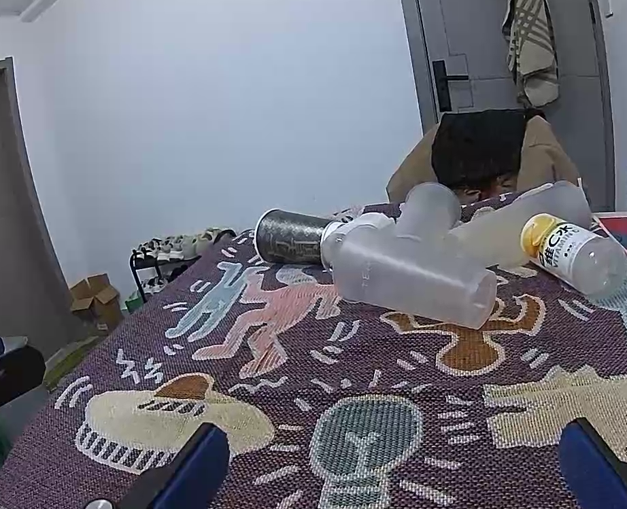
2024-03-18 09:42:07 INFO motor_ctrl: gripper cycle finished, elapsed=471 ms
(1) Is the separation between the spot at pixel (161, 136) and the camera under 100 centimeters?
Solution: No.
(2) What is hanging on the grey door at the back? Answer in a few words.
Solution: A striped, cream-coloured cloth
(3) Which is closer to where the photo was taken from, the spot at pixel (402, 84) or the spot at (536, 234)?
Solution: The spot at (536, 234).
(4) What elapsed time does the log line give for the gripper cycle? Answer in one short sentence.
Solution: The elapsed time was 471 ms.
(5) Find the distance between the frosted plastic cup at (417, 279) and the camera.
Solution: 38.6 centimeters.
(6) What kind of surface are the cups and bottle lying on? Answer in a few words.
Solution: A purple cloth with cartoon-like figures
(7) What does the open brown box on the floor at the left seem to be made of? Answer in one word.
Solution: Cardboard
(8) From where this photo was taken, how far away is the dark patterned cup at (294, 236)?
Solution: 61.0 centimeters.
